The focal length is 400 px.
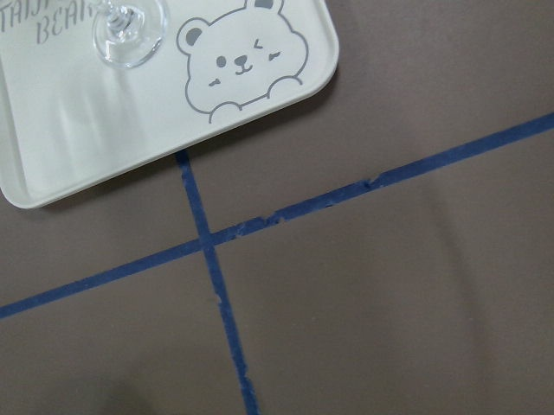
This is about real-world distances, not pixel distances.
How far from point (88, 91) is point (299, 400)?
30.7 cm

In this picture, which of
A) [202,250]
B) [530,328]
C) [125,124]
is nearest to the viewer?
[530,328]

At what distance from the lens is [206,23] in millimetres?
326

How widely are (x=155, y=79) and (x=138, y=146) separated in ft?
0.19

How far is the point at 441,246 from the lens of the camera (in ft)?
0.89

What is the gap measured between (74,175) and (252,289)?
18.5 centimetres

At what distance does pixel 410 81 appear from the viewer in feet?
0.93

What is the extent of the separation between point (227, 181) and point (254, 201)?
27 mm

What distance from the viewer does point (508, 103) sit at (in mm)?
266

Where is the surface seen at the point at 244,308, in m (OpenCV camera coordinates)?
(-0.025, 0.077, 0.301)

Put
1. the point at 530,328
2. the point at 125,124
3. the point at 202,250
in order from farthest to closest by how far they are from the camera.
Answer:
the point at 125,124 > the point at 202,250 > the point at 530,328

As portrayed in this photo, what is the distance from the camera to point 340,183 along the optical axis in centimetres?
29.0

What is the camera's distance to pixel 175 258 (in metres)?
0.32

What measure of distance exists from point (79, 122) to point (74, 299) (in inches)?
6.02

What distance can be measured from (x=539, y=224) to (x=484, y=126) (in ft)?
0.24

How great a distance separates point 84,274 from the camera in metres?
0.34

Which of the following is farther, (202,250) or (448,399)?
(202,250)

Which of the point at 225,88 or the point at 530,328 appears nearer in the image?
the point at 530,328

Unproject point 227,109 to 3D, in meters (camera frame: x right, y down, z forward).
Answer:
(-0.040, -0.076, 0.314)

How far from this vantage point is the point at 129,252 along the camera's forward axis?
0.33 meters

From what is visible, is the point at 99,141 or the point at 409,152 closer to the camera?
the point at 409,152

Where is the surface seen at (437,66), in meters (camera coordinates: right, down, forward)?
(0.111, -0.098, 0.280)

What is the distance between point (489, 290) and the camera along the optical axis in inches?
10.27
